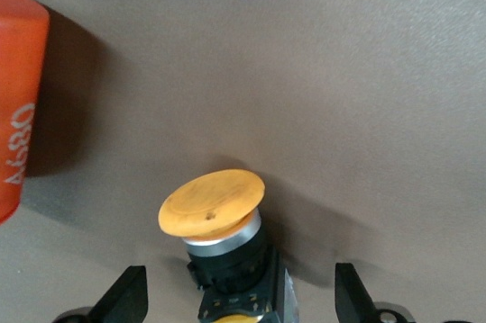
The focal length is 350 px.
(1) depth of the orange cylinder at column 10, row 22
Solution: 0.098 m
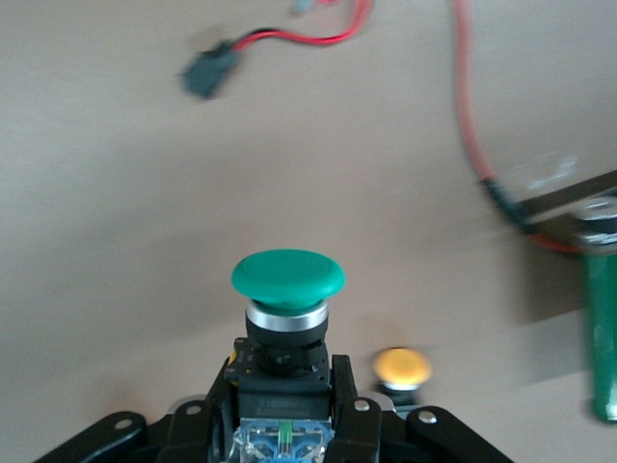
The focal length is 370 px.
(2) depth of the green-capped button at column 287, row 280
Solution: 0.117 m
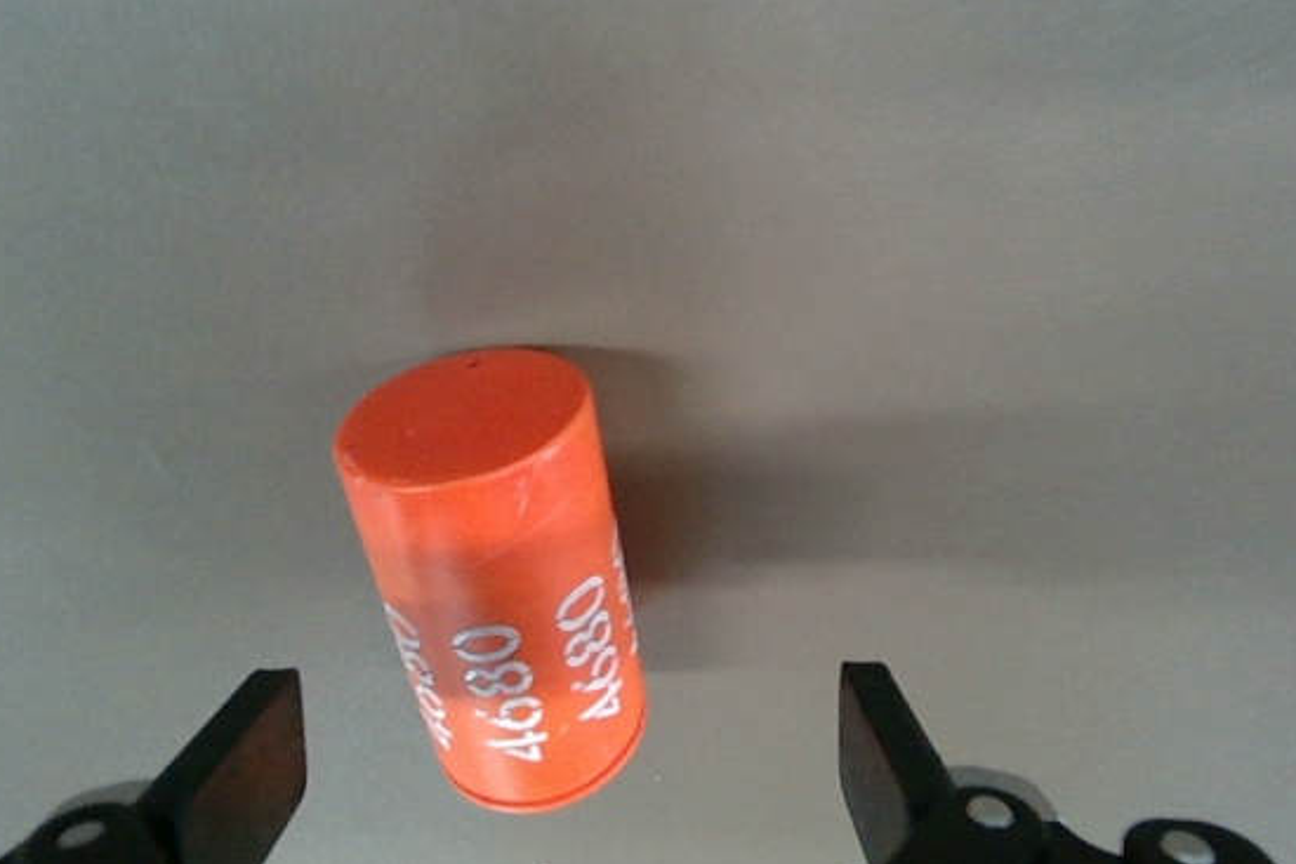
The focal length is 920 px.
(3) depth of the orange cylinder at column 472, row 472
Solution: 0.146 m
